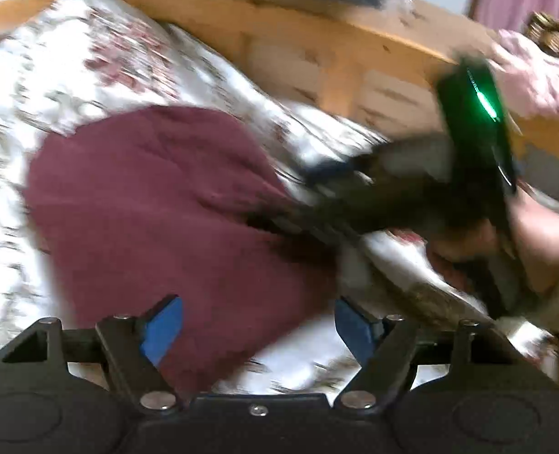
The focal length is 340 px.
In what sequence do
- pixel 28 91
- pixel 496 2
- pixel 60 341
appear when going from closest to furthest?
pixel 60 341 < pixel 28 91 < pixel 496 2

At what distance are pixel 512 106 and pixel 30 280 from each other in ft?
1.750

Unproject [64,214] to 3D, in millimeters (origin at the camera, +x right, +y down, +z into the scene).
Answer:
(-164, -9, 225)

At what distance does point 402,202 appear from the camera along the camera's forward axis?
180 mm

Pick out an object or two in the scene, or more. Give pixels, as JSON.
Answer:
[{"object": "small maroon garment", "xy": [163, 216]}]

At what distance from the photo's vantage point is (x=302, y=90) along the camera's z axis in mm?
490

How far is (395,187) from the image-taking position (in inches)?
7.24

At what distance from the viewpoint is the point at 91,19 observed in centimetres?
36.4

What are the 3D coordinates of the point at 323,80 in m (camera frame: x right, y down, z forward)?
(0.065, -0.212, 0.462)

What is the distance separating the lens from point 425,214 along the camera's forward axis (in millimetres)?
183

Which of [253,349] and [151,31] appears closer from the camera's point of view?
[253,349]

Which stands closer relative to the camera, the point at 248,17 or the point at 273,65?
the point at 248,17

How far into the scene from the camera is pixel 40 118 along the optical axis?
0.998 ft

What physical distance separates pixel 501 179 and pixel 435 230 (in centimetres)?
6.2

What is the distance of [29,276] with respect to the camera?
0.721 feet

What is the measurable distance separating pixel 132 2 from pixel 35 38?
0.720 ft

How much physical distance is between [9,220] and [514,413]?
35.1 cm

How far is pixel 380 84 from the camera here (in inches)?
17.42
